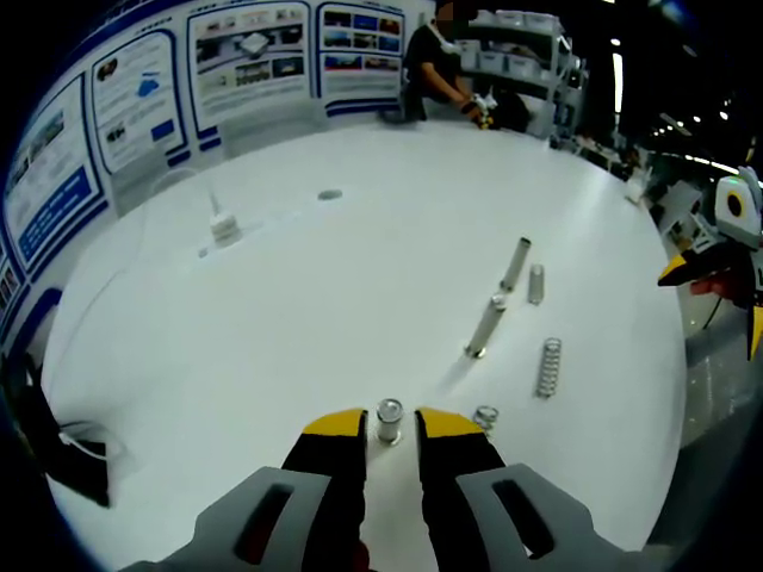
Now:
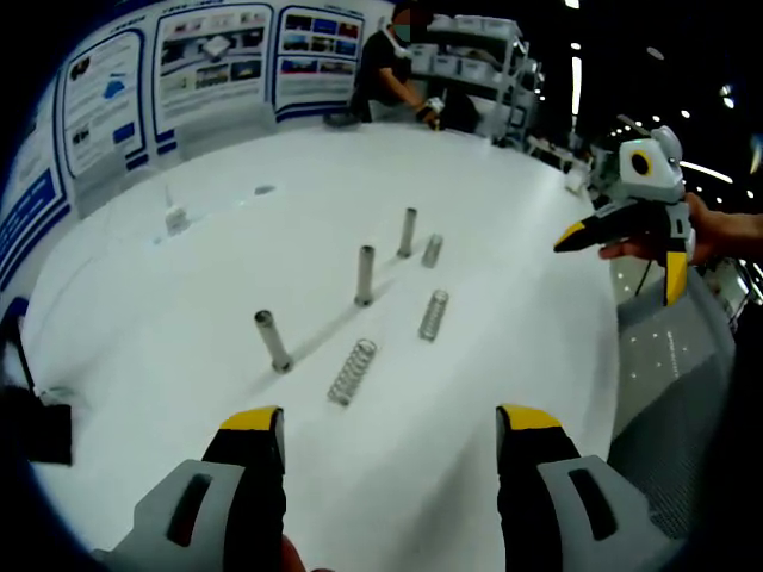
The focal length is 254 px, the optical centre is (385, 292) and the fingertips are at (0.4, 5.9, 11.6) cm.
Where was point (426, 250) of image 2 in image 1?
[529, 283]
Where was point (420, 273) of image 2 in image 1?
[526, 312]
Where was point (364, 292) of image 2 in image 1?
[478, 343]
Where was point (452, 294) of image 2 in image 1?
[564, 340]
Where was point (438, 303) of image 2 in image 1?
[550, 352]
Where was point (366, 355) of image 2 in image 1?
[489, 423]
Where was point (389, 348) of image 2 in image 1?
[508, 411]
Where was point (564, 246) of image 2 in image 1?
[666, 280]
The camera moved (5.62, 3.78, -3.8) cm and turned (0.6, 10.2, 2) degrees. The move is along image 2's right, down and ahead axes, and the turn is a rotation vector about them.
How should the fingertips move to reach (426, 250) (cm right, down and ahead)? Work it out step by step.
Match in image 1: (529, 283)
Lens distortion: too large to triangulate
Estimated depth ≈ 28.6 cm
Right of the camera = (x - centre x) * depth / focal length = (426 - 385) * 28.6 / 254 = 4.6 cm
Down from the camera = (y - centre y) * depth / focal length = (250 - 292) * 28.6 / 254 = -4.7 cm
From the fingertips = (right, down, depth) - fingertips = (4.6, -4.7, 28.6) - (0.4, 5.9, 11.6) = (4.2, -10.6, 17.0) cm
Between the fingers? no
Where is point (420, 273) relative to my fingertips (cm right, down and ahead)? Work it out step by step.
Match in image 1: (526, 312)
Lens distortion: too large to triangulate
Estimated depth ≈ 27.0 cm
Right of the camera = (x - centre x) * depth / focal length = (420 - 385) * 27.0 / 254 = 3.7 cm
Down from the camera = (y - centre y) * depth / focal length = (273 - 292) * 27.0 / 254 = -2.0 cm
From the fingertips = (right, down, depth) - fingertips = (3.7, -2.0, 27.0) - (0.4, 5.9, 11.6) = (3.3, -7.9, 15.4) cm
Between the fingers? no
